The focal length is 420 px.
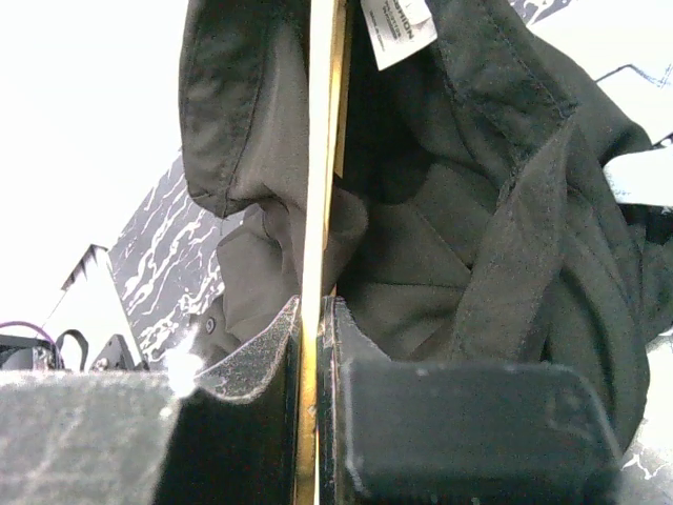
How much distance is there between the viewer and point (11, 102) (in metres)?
0.51

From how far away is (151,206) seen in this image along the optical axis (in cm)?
59.6

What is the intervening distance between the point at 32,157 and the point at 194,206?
0.782 feet

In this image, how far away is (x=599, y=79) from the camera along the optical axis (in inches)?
10.46

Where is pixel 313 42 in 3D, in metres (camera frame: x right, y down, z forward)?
(-0.007, -0.062, 0.119)

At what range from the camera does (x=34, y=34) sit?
0.49 metres

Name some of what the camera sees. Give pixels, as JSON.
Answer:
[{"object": "small white collar label", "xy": [398, 26]}]

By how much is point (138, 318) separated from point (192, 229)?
12.9cm

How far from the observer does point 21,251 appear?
0.60 meters

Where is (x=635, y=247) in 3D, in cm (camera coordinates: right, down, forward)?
(14.4, -0.4, 19.8)

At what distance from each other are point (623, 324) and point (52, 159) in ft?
2.18

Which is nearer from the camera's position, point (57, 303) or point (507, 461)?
point (507, 461)

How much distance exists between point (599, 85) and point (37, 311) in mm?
794

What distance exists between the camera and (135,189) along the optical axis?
64.7 centimetres

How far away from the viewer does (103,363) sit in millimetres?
506

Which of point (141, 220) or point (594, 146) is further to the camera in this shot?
point (141, 220)

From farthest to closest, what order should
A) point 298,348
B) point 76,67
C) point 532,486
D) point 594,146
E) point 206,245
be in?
point 76,67 > point 206,245 > point 594,146 > point 298,348 > point 532,486

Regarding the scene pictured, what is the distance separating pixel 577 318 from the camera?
0.18m
